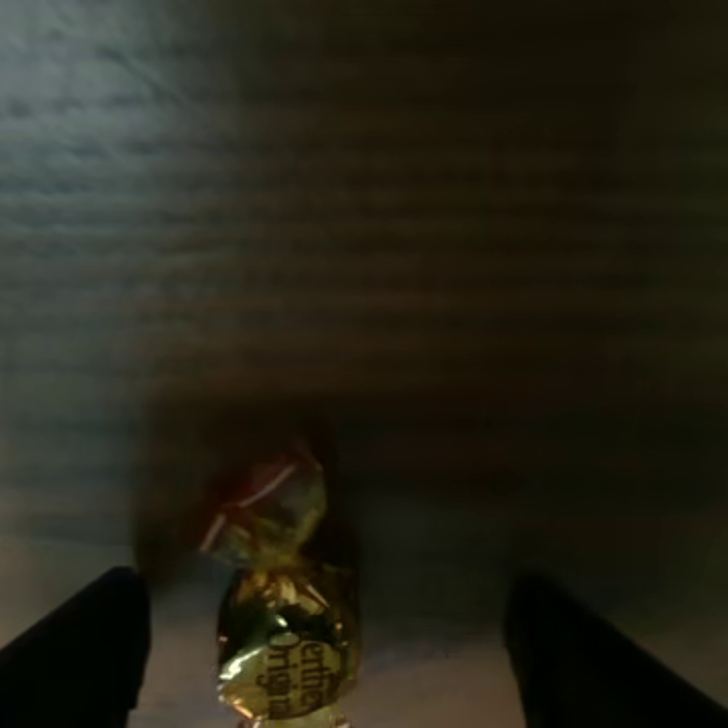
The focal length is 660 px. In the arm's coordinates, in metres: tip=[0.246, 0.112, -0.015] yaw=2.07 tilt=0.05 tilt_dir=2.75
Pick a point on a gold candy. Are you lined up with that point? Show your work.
Gold candy: pixel (280, 603)
Going straight down, the gripper lands at: (338, 573)
Offset right in the picture ≈ -0.008 m
Offset up in the picture ≈ 0.006 m, ignoring height (the point only appears below the landing spot because of the viewpoint)
Picture right, in the arm's axes = (cos(yaw), sin(yaw)) = (cos(2.07), sin(2.07)) = (-0.479, 0.878)
Picture up, in the arm's axes = (-sin(yaw), cos(yaw)) = (-0.878, -0.479)
Move = offset right × picture right + offset up × picture up = -0.008 × (-0.479, 0.878) + 0.006 × (-0.878, -0.479) = (-0.001, -0.010) m
Goal = tip + move = (0.246, 0.112) + (-0.001, -0.010) = (0.245, 0.102) m
Length of the move = √((-0.001)² + (-0.010)²) = 0.010 m
Lined up (within 0.02 m)? 0.010 < 0.02, so yes
